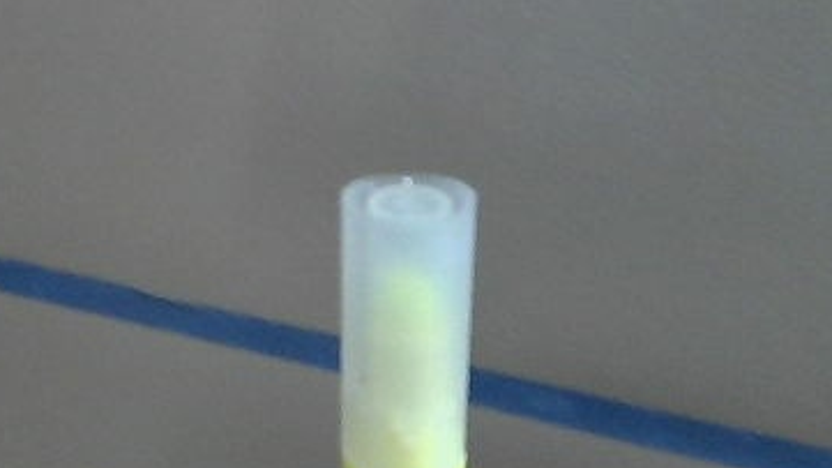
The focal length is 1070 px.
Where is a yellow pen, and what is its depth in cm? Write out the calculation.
Location: (404, 222)
Endpoints: (342, 428), (464, 428)
Size in the image = 464 - 342 = 122 px
Real size: about 1.6 cm
Distance = focal length * real size / size in the image = 1070 * 1.6 / 122 = 14.0 cm
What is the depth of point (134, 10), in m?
0.325
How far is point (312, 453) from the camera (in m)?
0.293
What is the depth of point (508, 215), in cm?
29.7
